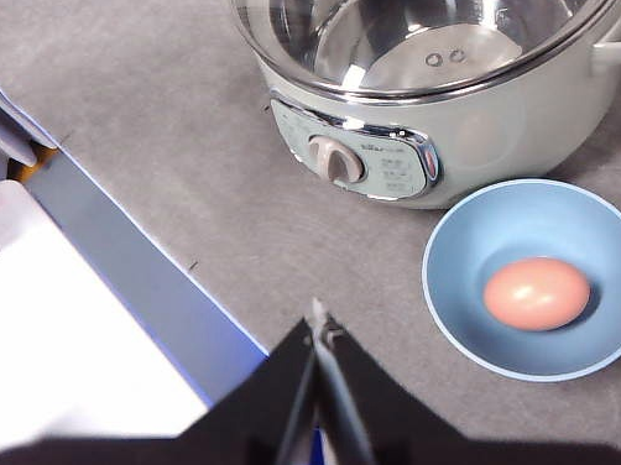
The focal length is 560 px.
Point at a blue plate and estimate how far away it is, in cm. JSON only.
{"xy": [513, 220], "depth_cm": 36.1}
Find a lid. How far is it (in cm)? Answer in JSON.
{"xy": [351, 12], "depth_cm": 43.9}
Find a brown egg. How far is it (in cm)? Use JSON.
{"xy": [541, 292], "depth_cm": 32.4}
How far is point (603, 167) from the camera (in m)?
0.390
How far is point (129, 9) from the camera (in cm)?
62.8
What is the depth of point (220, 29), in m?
0.570
